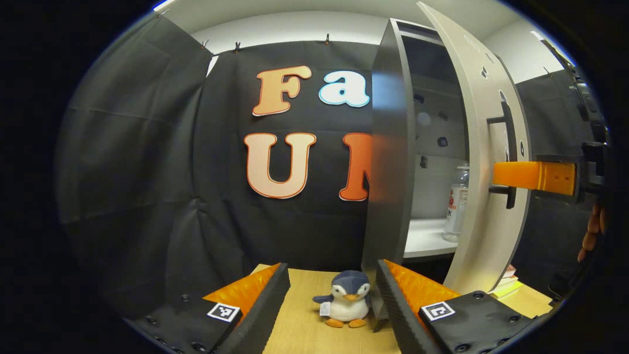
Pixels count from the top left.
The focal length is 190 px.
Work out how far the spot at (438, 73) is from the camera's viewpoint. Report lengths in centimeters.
The photo places the spot at (438, 73) at a depth of 49 cm.
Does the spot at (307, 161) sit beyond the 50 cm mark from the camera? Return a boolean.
True
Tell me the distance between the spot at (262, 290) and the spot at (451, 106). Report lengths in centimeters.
distance from the spot at (262, 290) to the spot at (451, 106) is roughly 82 cm
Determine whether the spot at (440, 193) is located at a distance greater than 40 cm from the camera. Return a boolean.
True
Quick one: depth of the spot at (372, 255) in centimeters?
From the viewpoint of this photo, the spot at (372, 255) is 46 cm away.
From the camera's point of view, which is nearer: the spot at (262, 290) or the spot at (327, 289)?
The nearer to the camera, of the spot at (262, 290) and the spot at (327, 289), is the spot at (262, 290).
